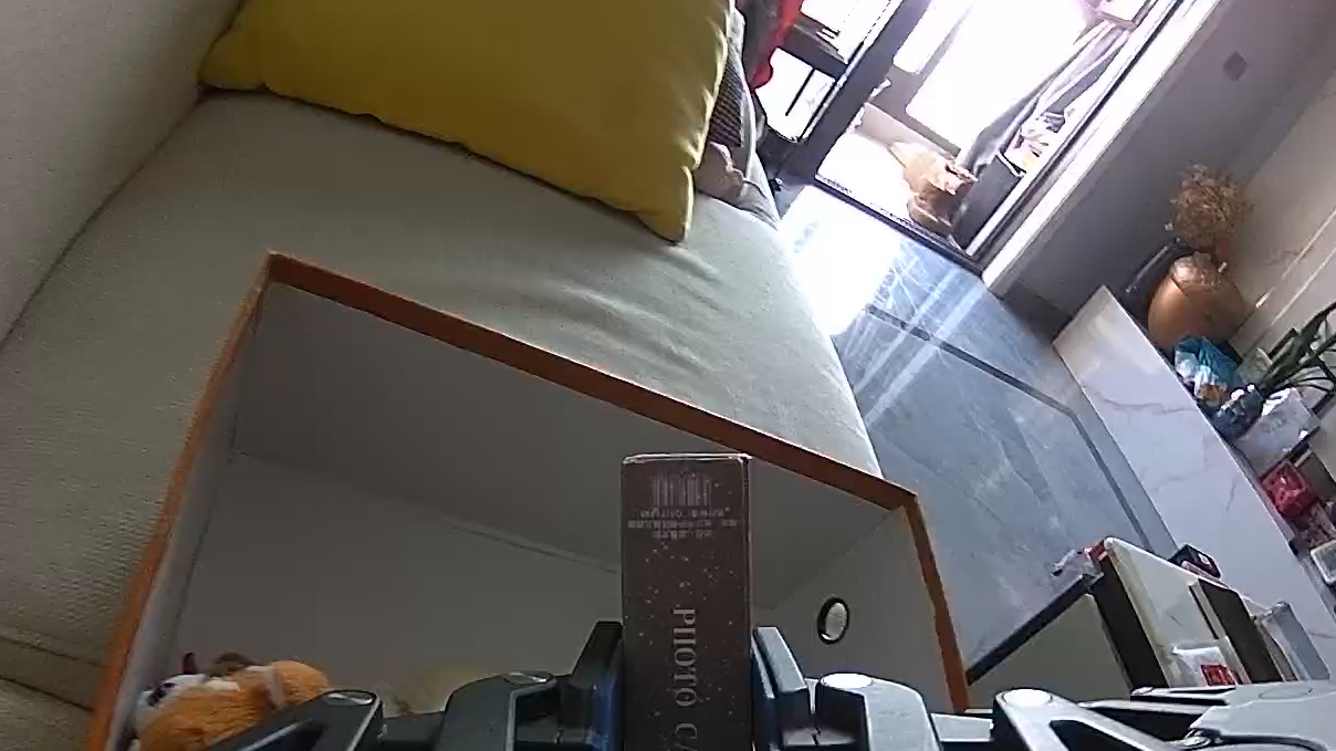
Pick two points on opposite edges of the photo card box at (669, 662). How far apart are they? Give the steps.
Real span ≈ 1.9 cm
Edge pixels: (624, 663), (750, 662)
Span in pixels = √((750 - 624)² + (663 - 662)²) = 126 px
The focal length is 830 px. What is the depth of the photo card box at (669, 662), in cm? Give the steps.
Distance = focal length · real span / span in pixels = 830 · 1.9 / 126 = 12.5 cm
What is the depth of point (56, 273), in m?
0.33
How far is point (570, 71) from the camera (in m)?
0.60
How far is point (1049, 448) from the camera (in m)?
1.98
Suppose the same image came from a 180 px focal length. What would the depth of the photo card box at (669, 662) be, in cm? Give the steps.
Distance = focal length · real span / span in pixels = 180 · 1.9 / 126 = 2.7 cm
